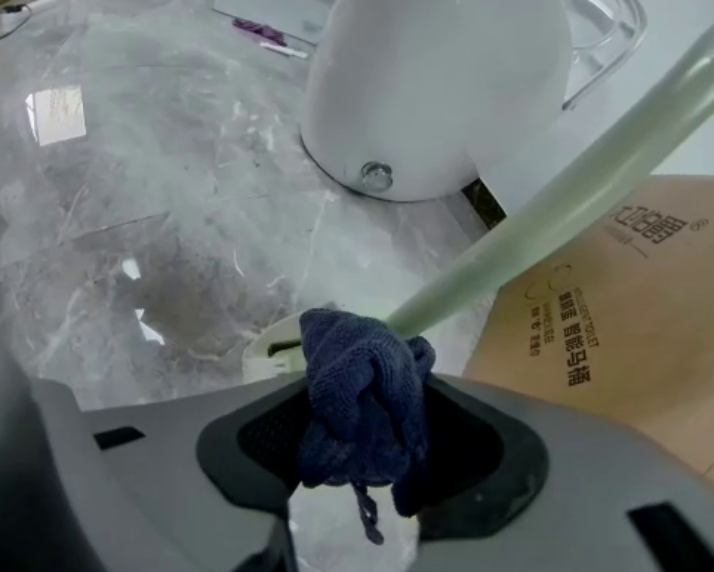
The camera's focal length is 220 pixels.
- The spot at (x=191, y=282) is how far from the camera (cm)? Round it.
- 19 cm
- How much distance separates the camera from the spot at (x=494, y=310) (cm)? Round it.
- 51 cm
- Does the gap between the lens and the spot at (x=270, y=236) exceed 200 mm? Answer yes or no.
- yes
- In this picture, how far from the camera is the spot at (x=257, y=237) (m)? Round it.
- 0.25 m
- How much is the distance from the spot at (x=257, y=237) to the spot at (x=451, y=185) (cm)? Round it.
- 51 cm
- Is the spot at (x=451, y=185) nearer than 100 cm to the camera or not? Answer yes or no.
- yes
